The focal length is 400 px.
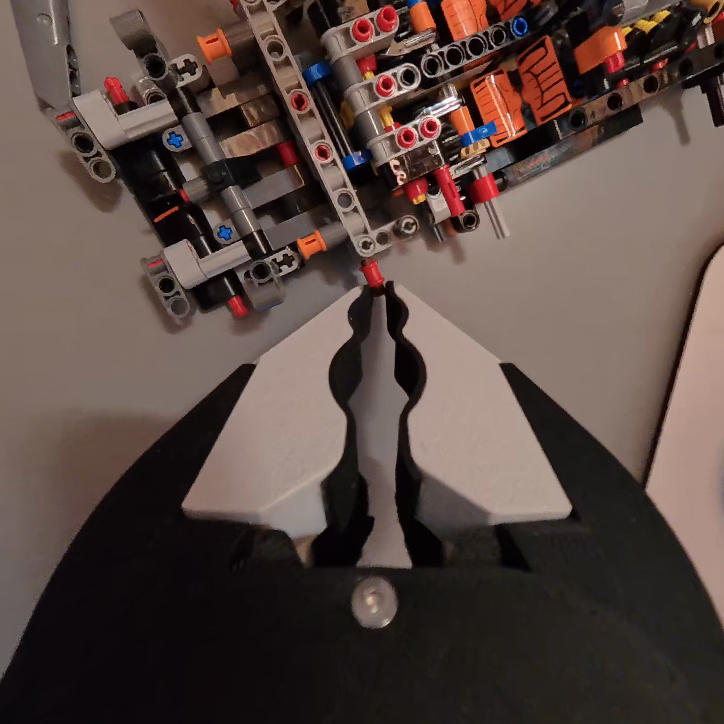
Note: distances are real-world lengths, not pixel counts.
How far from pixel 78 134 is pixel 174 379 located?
8.7 cm

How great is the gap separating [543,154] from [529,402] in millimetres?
116

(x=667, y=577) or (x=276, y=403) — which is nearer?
(x=667, y=577)

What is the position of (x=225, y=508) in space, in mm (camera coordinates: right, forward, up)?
(-22, 67, -23)

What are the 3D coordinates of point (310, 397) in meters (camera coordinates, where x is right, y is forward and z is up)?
(-0.011, 0.086, -0.007)

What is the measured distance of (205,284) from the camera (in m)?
0.141

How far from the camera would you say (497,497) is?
0.067 m

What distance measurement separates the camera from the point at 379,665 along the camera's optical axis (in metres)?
0.048

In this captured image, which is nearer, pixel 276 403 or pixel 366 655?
pixel 366 655

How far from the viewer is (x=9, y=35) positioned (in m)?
0.126

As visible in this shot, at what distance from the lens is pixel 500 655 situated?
0.048m

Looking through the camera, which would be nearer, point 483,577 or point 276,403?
point 483,577

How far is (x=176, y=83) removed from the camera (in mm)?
118

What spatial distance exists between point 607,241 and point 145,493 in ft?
0.629

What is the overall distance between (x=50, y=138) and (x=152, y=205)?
42 mm

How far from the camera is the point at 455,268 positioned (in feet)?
0.534

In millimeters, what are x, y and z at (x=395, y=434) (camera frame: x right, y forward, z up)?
(15, 175, -30)

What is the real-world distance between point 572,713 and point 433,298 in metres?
0.137

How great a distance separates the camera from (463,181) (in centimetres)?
13.6

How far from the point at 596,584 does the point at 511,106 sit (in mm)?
145

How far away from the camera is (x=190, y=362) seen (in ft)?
0.516
